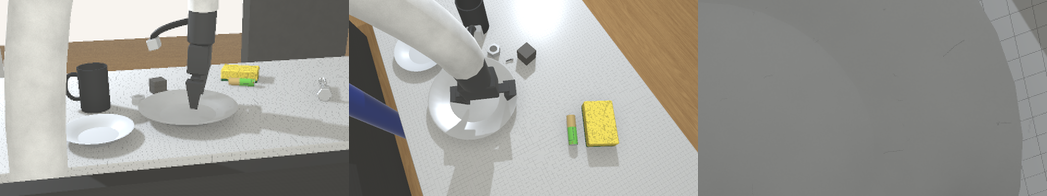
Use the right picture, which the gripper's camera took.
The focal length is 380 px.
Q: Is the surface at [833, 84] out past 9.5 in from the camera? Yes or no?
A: no
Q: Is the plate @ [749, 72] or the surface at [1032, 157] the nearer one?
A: I'd say the plate @ [749, 72].
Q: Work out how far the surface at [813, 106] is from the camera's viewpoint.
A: Around 0.144 m.
